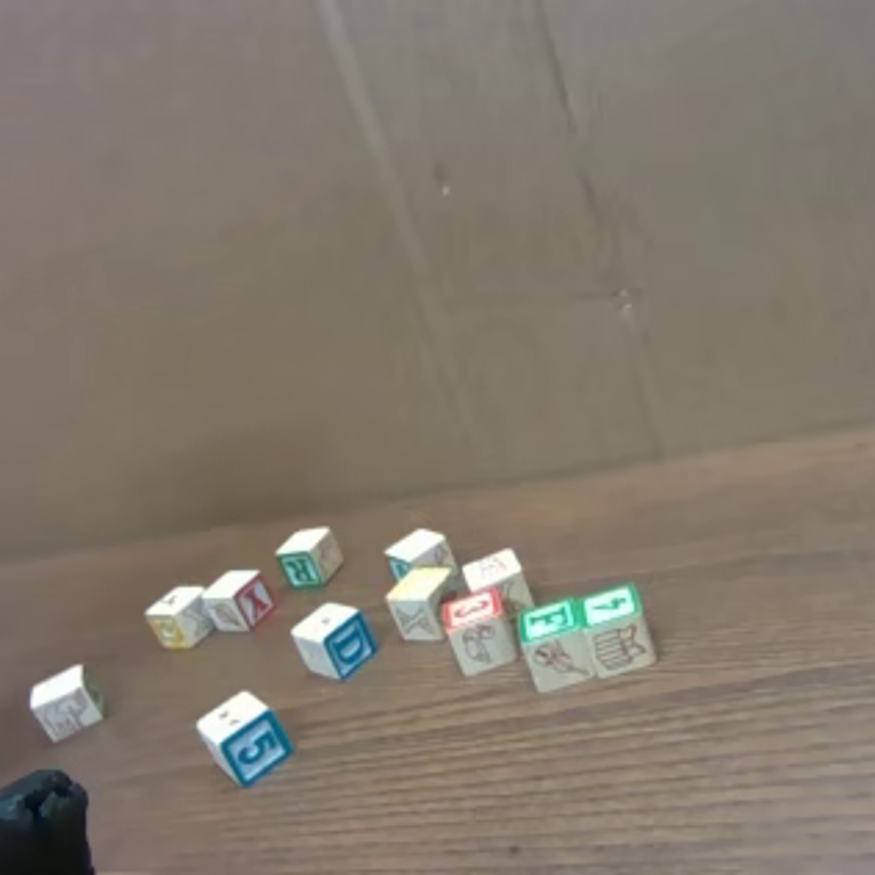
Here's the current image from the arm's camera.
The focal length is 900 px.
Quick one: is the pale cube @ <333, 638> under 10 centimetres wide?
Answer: yes
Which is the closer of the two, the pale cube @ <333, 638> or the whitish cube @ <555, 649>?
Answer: the whitish cube
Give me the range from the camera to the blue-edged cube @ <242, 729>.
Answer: 44.0 centimetres
